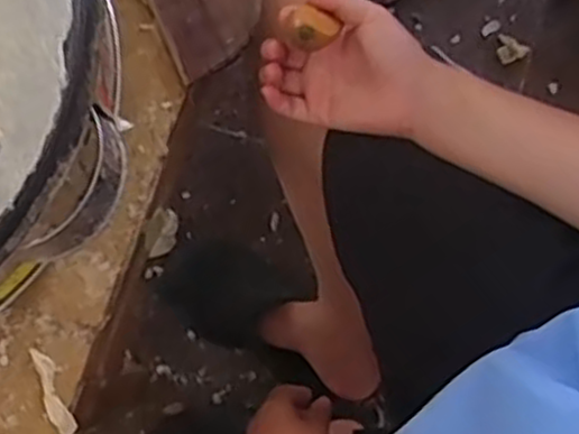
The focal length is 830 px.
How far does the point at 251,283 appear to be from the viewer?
96.9 centimetres

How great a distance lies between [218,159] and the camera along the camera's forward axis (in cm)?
100.7

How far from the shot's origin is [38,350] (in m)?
0.54

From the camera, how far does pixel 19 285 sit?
19.79 inches

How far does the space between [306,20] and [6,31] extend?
0.18 meters

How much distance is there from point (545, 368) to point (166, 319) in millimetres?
595

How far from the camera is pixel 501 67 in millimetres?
1052

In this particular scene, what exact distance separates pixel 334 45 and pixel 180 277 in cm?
48.4

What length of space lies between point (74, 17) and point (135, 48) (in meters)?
0.14

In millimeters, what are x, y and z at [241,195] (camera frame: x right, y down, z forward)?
(-58, -26, 1010)

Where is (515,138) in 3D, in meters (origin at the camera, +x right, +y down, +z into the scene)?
(0.133, -0.046, 0.492)

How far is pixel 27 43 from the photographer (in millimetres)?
426

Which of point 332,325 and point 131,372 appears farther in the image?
point 131,372

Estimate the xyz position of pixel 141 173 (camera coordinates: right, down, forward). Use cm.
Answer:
(-9.9, -3.0, 56.0)

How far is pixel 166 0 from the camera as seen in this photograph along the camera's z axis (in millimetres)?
567

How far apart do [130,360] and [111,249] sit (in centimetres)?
44.1

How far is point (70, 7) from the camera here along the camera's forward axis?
1.416 feet

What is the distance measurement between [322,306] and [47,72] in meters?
0.47

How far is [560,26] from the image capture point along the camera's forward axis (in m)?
1.06
